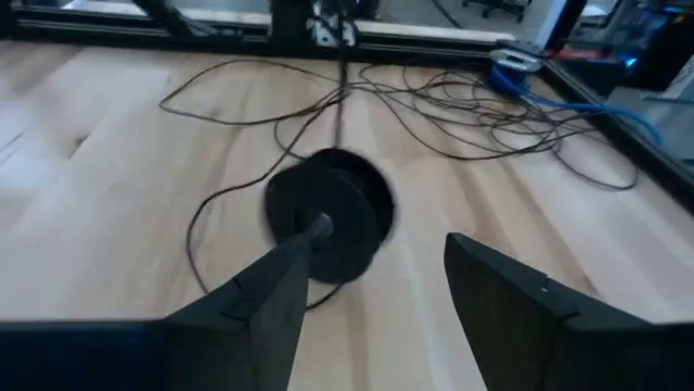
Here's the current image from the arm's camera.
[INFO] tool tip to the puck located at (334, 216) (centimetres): 6
